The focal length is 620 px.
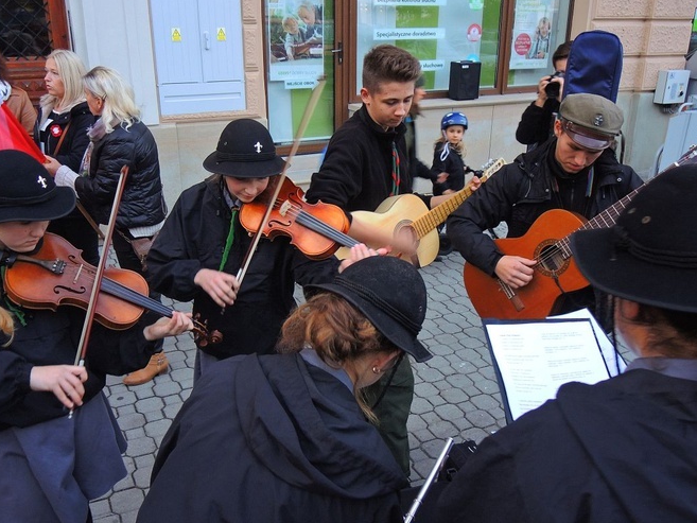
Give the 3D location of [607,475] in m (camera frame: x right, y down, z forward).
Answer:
(0.44, 0.36, 1.06)

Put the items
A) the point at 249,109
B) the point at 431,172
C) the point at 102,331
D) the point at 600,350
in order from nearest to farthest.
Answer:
the point at 600,350 → the point at 102,331 → the point at 431,172 → the point at 249,109

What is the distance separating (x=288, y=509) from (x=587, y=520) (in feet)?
1.90

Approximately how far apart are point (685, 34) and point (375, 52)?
775cm

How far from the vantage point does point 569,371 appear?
5.97ft

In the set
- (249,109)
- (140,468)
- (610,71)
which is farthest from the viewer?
(249,109)

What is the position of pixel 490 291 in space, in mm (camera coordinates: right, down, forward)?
(716, 150, 3119)

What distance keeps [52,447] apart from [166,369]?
2.18 metres

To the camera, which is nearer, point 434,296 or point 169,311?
point 169,311

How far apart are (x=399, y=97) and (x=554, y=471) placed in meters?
2.35

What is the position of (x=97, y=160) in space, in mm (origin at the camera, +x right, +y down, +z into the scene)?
(-1587, -636, 3859)

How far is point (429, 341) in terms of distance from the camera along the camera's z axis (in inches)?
187

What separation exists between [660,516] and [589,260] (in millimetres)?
531

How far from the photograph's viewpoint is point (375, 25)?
7549 mm

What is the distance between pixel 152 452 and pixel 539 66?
7.86m

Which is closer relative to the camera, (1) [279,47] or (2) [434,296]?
(2) [434,296]

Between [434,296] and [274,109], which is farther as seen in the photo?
[274,109]

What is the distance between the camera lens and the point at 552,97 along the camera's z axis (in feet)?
15.5

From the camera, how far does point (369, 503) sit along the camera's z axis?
1.37 m

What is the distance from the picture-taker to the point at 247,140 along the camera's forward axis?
93.3 inches

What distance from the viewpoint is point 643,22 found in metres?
8.58

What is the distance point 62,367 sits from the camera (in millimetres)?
1922

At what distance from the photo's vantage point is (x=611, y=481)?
1052mm
